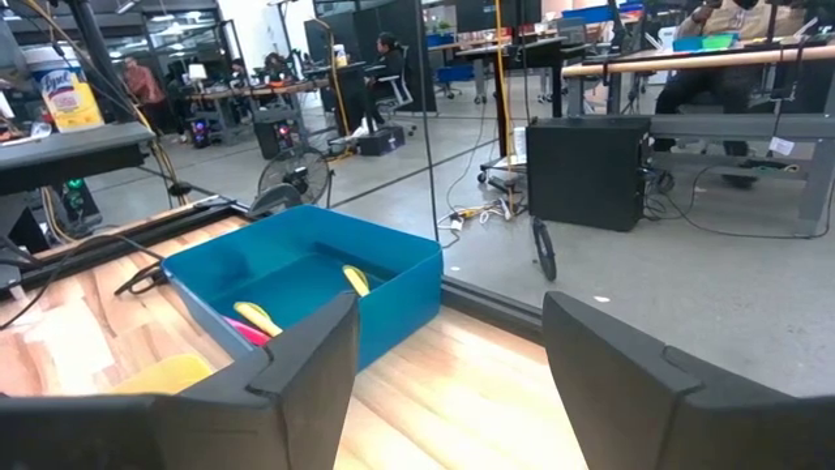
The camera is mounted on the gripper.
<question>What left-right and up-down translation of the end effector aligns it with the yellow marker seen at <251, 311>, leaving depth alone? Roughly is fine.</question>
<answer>Left 17 centimetres, then down 16 centimetres.</answer>
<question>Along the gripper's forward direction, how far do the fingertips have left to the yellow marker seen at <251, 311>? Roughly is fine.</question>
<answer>28 centimetres.</answer>
